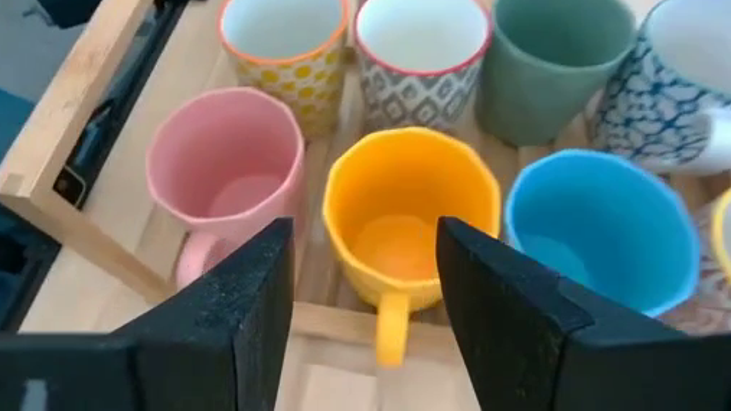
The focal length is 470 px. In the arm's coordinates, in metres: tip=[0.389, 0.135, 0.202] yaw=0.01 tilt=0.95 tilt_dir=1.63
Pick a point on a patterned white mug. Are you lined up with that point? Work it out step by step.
Patterned white mug: pixel (702, 74)
Where the gripper would land if lowered vertically: (366, 375)
Error right in the picture ≈ 0.206 m
Error up in the picture ≈ 0.148 m
Picture right, in the arm's axes = (cos(yaw), sin(yaw)) = (cos(0.01), sin(0.01)) = (1.000, 0.010)
Picture up, in the arm's axes = (-sin(yaw), cos(yaw)) = (-0.010, 1.000)
Move = error right * picture right + error up * picture up = 0.206 * (1.000, 0.010) + 0.148 * (-0.010, 1.000) = (0.205, 0.150) m
Goal = tip + move = (0.389, 0.135) + (0.205, 0.150) = (0.594, 0.285) m
Distance to move = sqrt(0.205^2 + 0.150^2) = 0.254 m
Lined up (within 0.02 m)? 0.254 >= 0.02, so no
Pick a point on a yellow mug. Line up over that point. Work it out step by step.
Yellow mug: pixel (411, 178)
Where the gripper would land if lowered vertically: (366, 375)
Error right in the picture ≈ 0.031 m
Error up in the picture ≈ 0.101 m
Picture right, in the arm's axes = (cos(yaw), sin(yaw)) = (cos(0.01), sin(0.01)) = (1.000, 0.010)
Picture up, in the arm's axes = (-sin(yaw), cos(yaw)) = (-0.010, 1.000)
Move = error right * picture right + error up * picture up = 0.031 * (1.000, 0.010) + 0.101 * (-0.010, 1.000) = (0.030, 0.101) m
Goal = tip + move = (0.389, 0.135) + (0.030, 0.101) = (0.419, 0.236) m
Distance to move = sqrt(0.030^2 + 0.101^2) = 0.105 m
Lined up before the move (within 0.02 m)? 0.105 >= 0.02, so no
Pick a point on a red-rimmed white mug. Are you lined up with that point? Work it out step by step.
Red-rimmed white mug: pixel (421, 26)
Where the gripper would land if lowered vertically: (366, 375)
Error right in the picture ≈ 0.045 m
Error up in the picture ≈ 0.196 m
Picture right, in the arm's axes = (cos(yaw), sin(yaw)) = (cos(0.01), sin(0.01)) = (1.000, 0.010)
Picture up, in the arm's axes = (-sin(yaw), cos(yaw)) = (-0.010, 1.000)
Move = error right * picture right + error up * picture up = 0.045 * (1.000, 0.010) + 0.196 * (-0.010, 1.000) = (0.043, 0.196) m
Goal = tip + move = (0.389, 0.135) + (0.043, 0.196) = (0.432, 0.331) m
Distance to move = sqrt(0.043^2 + 0.196^2) = 0.201 m
Lined up (within 0.02 m)? 0.201 >= 0.02, so no
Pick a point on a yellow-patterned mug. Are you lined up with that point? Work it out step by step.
Yellow-patterned mug: pixel (287, 12)
Where the gripper would land if lowered vertically: (366, 375)
Error right in the picture ≈ -0.046 m
Error up in the picture ≈ 0.217 m
Picture right, in the arm's axes = (cos(yaw), sin(yaw)) = (cos(0.01), sin(0.01)) = (1.000, 0.010)
Picture up, in the arm's axes = (-sin(yaw), cos(yaw)) = (-0.010, 1.000)
Move = error right * picture right + error up * picture up = -0.046 * (1.000, 0.010) + 0.217 * (-0.010, 1.000) = (-0.048, 0.217) m
Goal = tip + move = (0.389, 0.135) + (-0.048, 0.217) = (0.341, 0.352) m
Distance to move = sqrt((-0.048)^2 + 0.217^2) = 0.222 m
Lined up (within 0.02 m)? 0.222 >= 0.02, so no
